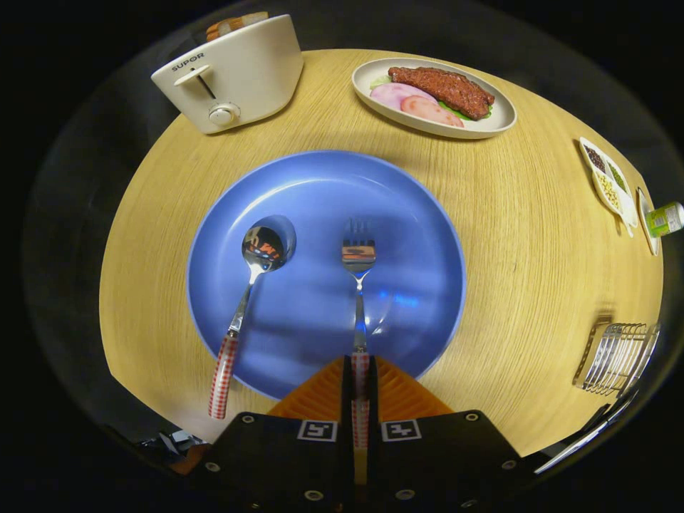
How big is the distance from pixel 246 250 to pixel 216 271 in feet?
0.15

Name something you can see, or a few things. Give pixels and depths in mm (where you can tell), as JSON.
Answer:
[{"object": "plate", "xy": [425, 214], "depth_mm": 159}, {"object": "round worktop", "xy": [525, 235], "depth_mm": 168}, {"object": "fork", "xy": [358, 285], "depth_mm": 168}, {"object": "wire cutlery holder", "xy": [615, 356]}]

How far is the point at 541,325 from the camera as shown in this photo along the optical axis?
0.15 m

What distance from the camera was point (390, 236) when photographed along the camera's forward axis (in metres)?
0.17

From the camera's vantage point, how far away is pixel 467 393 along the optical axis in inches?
5.94

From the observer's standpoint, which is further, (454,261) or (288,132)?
(288,132)

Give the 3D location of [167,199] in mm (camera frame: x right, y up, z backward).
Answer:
(-212, 81, -215)

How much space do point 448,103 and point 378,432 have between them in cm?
32.3

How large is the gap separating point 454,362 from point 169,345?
282mm

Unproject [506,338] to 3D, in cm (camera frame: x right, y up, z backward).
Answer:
(14.2, -8.2, -15.5)

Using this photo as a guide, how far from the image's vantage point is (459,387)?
154 mm

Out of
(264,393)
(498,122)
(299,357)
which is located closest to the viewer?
(264,393)

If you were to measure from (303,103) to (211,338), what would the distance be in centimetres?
29.8

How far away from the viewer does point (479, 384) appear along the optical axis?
0.15 meters

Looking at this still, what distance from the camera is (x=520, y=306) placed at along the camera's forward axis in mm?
158

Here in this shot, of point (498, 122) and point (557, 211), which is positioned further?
point (498, 122)

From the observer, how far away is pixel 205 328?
15.4 centimetres

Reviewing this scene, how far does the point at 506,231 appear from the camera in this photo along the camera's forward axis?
17.2 cm
